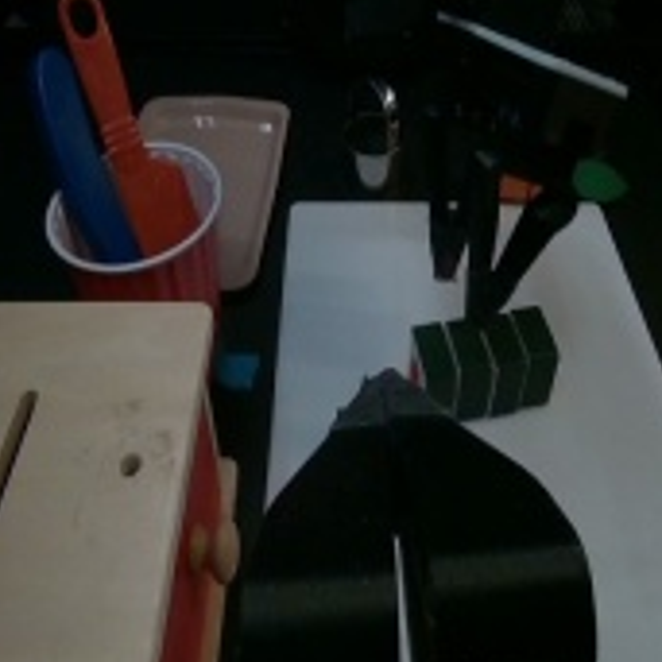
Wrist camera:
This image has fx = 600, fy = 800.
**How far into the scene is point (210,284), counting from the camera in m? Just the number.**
0.379

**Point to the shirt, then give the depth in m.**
Can't see any shirt

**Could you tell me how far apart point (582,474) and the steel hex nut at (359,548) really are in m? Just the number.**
Steel hex nut not found

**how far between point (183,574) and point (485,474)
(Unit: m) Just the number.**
0.216

